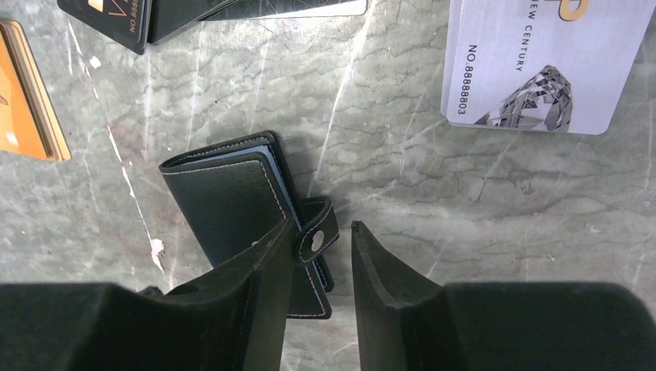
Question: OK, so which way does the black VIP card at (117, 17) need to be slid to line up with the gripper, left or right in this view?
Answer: Right

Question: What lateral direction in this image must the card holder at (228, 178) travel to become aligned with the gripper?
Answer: Right

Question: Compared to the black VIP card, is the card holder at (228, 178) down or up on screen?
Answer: Down

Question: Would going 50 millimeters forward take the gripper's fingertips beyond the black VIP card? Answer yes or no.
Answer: No

